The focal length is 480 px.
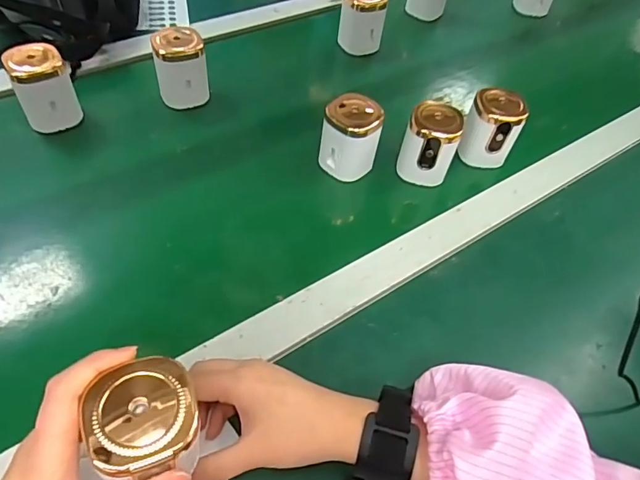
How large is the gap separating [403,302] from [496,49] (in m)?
0.51

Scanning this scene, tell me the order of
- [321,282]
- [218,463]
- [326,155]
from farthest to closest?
[326,155] → [321,282] → [218,463]

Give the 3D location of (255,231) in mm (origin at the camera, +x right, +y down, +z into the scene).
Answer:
(-78, -11, 580)

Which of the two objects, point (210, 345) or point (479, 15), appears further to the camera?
point (479, 15)

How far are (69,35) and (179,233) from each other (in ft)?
0.93

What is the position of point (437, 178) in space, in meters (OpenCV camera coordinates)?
(0.128, -0.067, 0.522)

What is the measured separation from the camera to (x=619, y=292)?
1.573 feet

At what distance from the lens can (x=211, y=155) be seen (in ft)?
1.88

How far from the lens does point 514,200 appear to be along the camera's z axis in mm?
521

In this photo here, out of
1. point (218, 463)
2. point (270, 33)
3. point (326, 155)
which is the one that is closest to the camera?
point (218, 463)

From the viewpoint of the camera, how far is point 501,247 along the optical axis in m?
0.49

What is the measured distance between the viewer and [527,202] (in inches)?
20.50

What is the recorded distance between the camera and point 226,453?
302mm

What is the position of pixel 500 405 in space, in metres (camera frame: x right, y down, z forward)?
(0.108, 0.099, 0.288)

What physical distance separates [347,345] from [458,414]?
12.3 centimetres

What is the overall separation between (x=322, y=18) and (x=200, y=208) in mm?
369

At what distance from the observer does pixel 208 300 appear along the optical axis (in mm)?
551

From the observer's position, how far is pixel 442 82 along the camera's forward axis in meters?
0.66

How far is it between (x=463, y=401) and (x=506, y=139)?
1.058 ft

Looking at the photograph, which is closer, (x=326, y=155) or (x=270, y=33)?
(x=326, y=155)

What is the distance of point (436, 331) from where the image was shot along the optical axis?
0.43m

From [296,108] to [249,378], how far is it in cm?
41.7
